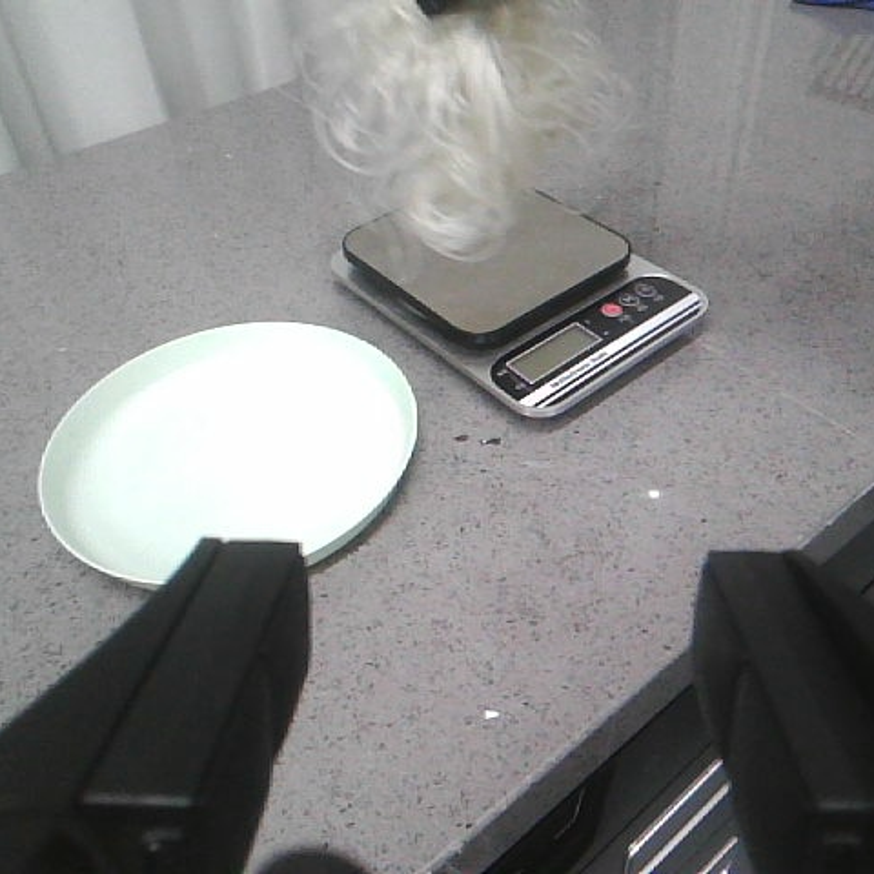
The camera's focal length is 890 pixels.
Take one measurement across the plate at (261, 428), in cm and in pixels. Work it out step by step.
Real size: about 18.1 cm
Edges: (38, 478), (416, 422)
Apparent size = sqrt((416 - 38)^2 + (478 - 422)^2) = 382 px
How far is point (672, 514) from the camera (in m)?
0.43
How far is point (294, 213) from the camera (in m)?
0.65
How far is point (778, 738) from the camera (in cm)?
8.3
